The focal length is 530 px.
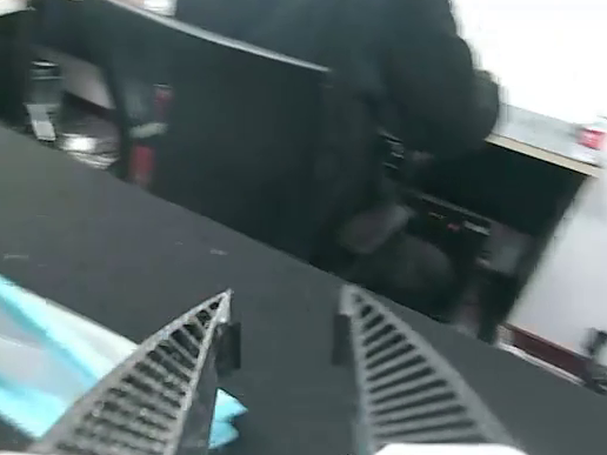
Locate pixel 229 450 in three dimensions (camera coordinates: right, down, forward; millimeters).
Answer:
(-47, 141, 340)

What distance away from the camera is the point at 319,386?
1.331 ft

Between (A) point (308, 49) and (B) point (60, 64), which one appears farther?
(B) point (60, 64)

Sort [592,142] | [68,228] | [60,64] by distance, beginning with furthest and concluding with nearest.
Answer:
[60,64]
[592,142]
[68,228]

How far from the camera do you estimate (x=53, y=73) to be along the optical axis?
212.3cm

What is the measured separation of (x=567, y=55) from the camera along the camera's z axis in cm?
139.9

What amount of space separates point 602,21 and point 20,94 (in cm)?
185.8

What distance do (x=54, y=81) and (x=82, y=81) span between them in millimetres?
193

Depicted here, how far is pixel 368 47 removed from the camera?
0.674m

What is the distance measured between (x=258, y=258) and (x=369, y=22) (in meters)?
0.336

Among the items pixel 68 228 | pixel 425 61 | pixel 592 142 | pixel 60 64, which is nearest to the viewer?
pixel 68 228

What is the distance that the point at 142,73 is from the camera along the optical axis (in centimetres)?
79.1

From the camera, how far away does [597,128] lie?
4.614 feet

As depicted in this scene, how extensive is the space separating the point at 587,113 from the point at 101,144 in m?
1.750

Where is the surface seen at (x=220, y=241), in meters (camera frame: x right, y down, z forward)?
(-0.085, 0.015, 0.543)

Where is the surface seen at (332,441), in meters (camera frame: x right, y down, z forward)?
(0.019, 0.144, 0.366)

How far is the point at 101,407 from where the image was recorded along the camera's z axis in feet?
0.289

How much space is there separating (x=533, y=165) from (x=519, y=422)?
102.7cm

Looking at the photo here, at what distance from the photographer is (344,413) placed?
0.389 metres

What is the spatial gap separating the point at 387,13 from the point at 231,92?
0.226 metres

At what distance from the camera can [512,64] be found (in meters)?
1.470

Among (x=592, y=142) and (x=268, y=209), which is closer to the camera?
(x=268, y=209)
